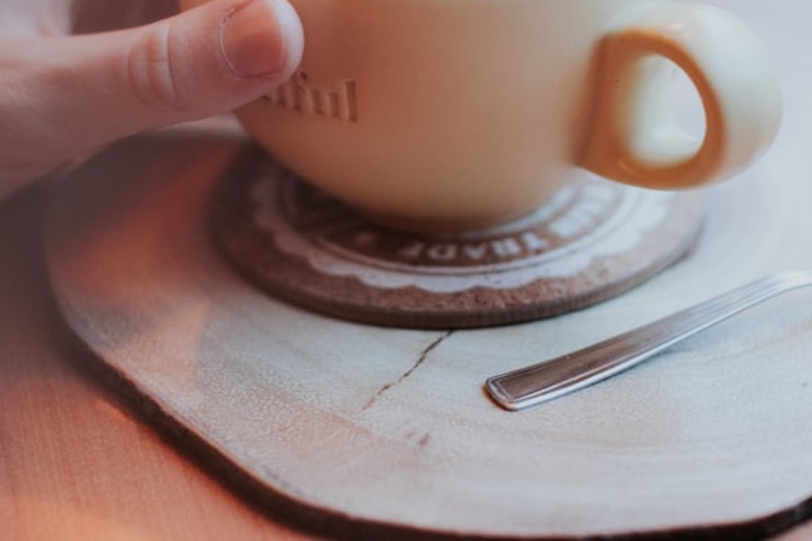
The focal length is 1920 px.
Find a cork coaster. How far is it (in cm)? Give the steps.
Location: (446, 267)
Endpoints: (216, 246), (680, 254)
Apparent size = sqrt((680 - 216)^2 + (254 - 246)^2) = 464 px
Real size: about 9.3 cm
Depth = focal length * real size / apparent size = 1920 * 9.3 / 464 = 38.5 cm
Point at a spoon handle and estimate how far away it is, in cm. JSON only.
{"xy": [635, 342], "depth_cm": 35.7}
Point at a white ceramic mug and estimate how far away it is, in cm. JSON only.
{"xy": [493, 43], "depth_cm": 35.1}
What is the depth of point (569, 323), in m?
0.369
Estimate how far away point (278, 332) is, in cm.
36.7
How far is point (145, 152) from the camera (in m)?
0.427
